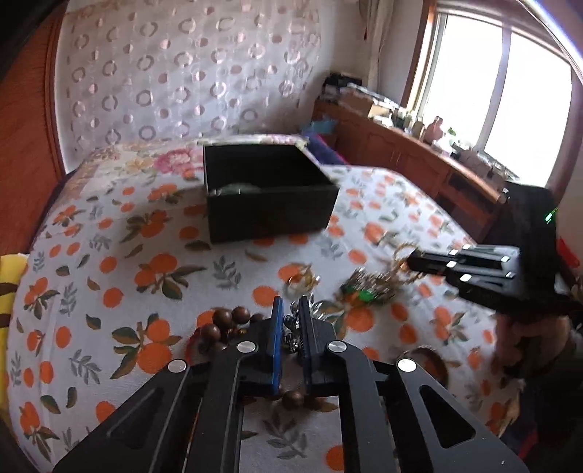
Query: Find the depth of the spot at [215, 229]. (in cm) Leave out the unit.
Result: 19.7
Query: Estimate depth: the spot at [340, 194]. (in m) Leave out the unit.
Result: 0.325
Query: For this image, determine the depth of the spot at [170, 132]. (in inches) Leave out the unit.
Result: 61.4
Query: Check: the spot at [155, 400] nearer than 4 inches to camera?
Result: Yes
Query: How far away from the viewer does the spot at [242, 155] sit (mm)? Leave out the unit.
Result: 275
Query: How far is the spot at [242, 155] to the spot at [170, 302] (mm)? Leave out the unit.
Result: 206
